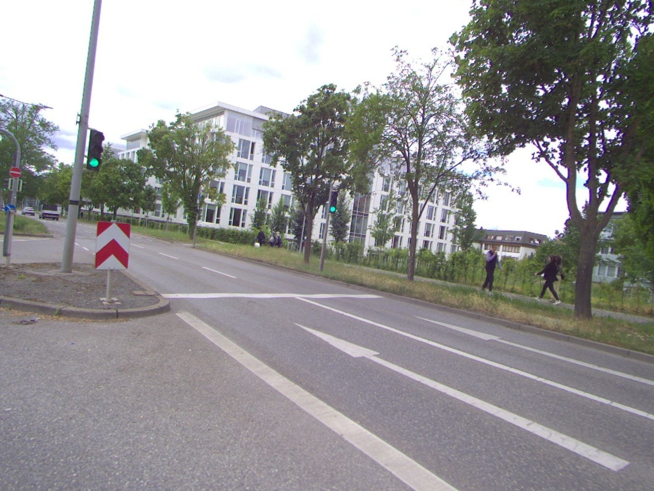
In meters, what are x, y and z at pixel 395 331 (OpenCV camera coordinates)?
(1.24, 1.50, 7.25)

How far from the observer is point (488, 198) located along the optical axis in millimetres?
14895

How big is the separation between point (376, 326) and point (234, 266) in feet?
36.4

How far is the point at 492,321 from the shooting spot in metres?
9.12

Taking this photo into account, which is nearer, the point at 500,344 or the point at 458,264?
the point at 500,344

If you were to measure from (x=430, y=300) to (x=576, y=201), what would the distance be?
4347 mm

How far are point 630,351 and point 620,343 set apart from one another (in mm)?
500

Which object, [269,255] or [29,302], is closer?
[29,302]

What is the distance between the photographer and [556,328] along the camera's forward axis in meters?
8.57

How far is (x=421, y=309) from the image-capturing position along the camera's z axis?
415 inches

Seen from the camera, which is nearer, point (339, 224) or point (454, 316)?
point (454, 316)

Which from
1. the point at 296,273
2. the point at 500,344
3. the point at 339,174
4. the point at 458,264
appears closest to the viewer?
the point at 500,344

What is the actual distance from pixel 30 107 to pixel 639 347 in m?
49.4

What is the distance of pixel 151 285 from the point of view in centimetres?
1008

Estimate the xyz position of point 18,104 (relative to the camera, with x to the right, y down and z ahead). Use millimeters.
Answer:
(-29849, -13085, 40268)

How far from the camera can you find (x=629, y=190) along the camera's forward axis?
9.12 m

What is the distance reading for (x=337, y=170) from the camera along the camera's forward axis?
17.9m

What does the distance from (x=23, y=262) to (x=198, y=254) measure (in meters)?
11.6

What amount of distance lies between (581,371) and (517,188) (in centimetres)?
949

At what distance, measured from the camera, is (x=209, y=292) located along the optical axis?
32.1 ft

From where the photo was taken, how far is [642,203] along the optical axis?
1388 centimetres

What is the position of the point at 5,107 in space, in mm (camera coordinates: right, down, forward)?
(-30682, -12626, 39699)

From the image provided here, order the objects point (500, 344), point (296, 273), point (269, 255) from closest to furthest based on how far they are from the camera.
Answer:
point (500, 344)
point (296, 273)
point (269, 255)
